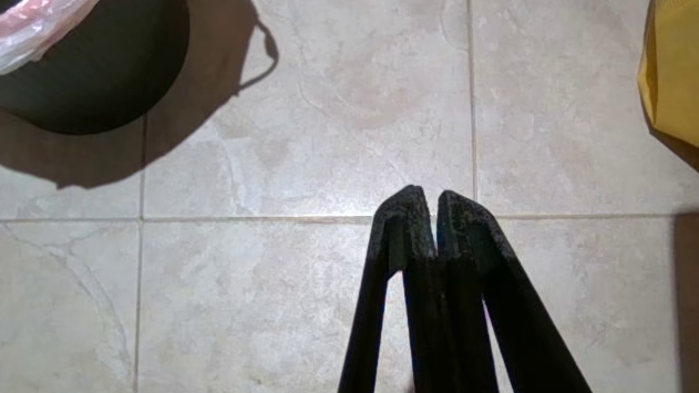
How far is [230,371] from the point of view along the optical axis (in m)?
0.631

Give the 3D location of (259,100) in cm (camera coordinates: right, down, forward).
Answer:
(-8.3, -8.9, 67.6)

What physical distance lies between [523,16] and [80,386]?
1.729 feet

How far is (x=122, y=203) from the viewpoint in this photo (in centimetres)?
66.5

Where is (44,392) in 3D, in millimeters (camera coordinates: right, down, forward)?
(-271, 174, 636)

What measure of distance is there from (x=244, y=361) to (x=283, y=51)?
0.945 feet

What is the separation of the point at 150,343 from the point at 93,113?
8.23 inches

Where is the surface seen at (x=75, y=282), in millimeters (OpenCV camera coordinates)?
(-248, 78, 653)

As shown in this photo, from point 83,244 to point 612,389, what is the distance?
1.615 feet

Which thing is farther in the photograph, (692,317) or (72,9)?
(692,317)

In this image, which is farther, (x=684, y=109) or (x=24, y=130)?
(x=24, y=130)

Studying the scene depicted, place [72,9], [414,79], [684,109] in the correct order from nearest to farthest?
[72,9]
[684,109]
[414,79]

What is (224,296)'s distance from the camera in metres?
0.644

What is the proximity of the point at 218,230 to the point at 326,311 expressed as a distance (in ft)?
0.402

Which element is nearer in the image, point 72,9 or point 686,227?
point 72,9

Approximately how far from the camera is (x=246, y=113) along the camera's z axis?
67.4 centimetres

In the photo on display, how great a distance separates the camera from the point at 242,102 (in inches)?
26.64

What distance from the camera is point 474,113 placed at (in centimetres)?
66.1

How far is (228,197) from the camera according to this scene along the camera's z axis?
661 millimetres

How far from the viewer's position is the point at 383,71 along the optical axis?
674 millimetres

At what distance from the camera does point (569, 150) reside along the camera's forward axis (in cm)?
65.1

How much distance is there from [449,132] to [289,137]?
5.78 inches

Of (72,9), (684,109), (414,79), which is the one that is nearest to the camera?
(72,9)
